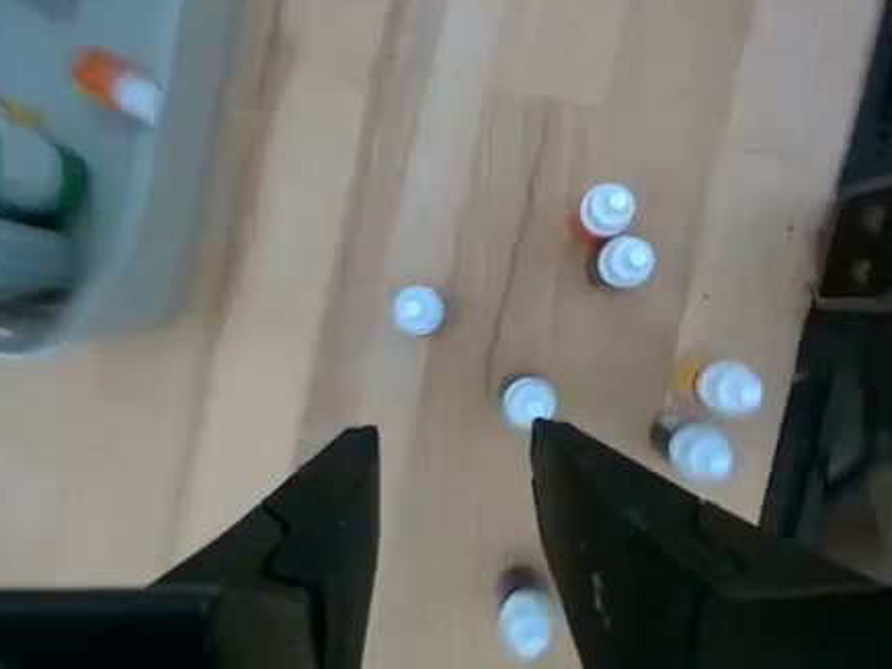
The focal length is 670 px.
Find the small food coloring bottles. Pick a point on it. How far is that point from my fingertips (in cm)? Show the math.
Where the fingertips would meet: pixel (450, 439), depth ≈ 11.0 cm
Small food coloring bottles: pixel (525, 399), depth ≈ 22.7 cm
Forward = object depth - fingertip depth = 22.7 - 11.0 = 11.7 cm
Right of the fingertips ≈ 3.7 cm
Down from the fingertips ≈ 0.7 cm
Straight-line distance = √(forward² + right² + down²) = √(11.7² + 3.7² + 0.7²) = 12.3 cm
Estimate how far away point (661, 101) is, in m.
0.252
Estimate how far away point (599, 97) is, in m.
0.256
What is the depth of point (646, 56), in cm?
25.3
